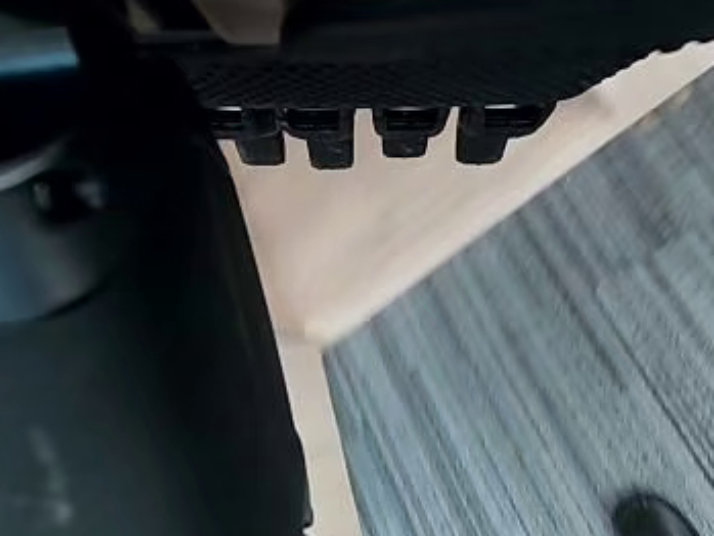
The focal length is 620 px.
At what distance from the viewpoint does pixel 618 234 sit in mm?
603

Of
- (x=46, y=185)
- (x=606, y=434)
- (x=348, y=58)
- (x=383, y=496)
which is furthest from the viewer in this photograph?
(x=383, y=496)

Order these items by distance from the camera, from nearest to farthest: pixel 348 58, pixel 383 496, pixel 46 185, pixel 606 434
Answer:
pixel 46 185
pixel 348 58
pixel 606 434
pixel 383 496

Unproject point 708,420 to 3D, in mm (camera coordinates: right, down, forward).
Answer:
(314, 136, 536)

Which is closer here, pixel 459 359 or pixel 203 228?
pixel 203 228

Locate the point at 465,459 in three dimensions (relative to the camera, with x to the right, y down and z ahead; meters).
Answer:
(0.120, 0.213, 0.676)

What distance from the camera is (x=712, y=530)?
1.716ft

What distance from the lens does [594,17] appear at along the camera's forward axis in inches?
2.40

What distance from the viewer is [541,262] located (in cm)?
64.9

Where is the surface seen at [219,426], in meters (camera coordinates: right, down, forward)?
(-0.013, 0.016, 0.061)

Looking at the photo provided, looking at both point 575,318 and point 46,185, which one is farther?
point 575,318

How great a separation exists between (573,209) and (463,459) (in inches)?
11.67

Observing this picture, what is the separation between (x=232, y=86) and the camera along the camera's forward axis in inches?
2.92

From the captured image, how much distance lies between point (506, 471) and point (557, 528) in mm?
74

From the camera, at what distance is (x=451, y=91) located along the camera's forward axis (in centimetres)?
7.9

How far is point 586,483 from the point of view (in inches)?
23.38

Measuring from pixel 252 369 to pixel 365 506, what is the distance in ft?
2.429

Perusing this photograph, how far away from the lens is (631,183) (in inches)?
23.68

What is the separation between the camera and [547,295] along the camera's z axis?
0.640 meters

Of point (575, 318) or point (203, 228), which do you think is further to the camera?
point (575, 318)

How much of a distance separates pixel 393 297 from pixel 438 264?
0.074m

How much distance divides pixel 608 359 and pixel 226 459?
0.598 meters

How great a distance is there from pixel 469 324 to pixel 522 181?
16.8 centimetres
